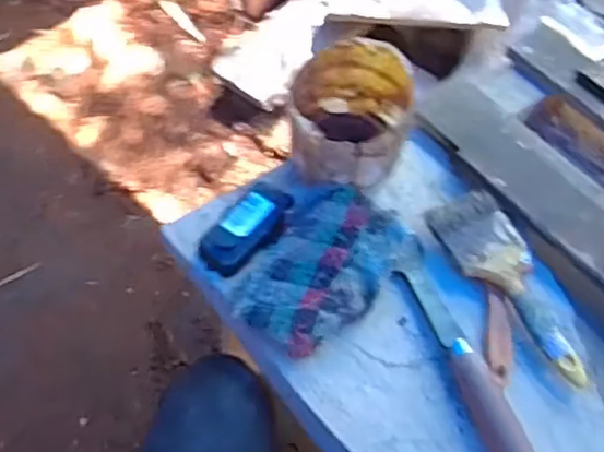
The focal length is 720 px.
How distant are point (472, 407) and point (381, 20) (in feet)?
3.695

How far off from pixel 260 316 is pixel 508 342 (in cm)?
22.8

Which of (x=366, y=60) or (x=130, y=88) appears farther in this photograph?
(x=130, y=88)

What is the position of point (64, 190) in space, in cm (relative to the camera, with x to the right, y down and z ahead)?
(-51.5, -7.7, 155.7)

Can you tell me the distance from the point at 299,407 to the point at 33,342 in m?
0.865

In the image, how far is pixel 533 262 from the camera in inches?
27.95

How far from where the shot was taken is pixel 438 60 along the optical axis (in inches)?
71.40

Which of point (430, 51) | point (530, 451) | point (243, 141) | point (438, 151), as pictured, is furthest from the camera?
point (430, 51)

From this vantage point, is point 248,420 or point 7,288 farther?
point 7,288

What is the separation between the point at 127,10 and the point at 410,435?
5.050ft

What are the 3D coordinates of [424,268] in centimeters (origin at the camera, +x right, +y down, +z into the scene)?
(11.9, 4.1, 71.0)

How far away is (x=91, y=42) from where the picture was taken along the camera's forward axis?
180.4 cm

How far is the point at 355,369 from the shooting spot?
2.167 feet

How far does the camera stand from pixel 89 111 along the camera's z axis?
1673 mm

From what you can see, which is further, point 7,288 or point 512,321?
point 7,288

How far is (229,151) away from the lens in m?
1.633

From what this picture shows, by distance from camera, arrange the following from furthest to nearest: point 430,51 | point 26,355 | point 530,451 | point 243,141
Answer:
1. point 430,51
2. point 243,141
3. point 26,355
4. point 530,451

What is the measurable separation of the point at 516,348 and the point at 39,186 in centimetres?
119.2

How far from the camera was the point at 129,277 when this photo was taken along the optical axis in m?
1.415

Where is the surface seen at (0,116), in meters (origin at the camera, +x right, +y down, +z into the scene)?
(-0.700, -0.255, 1.657)

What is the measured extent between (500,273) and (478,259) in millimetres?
24

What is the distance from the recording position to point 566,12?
5.790 ft

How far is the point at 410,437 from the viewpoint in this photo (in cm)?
63.1
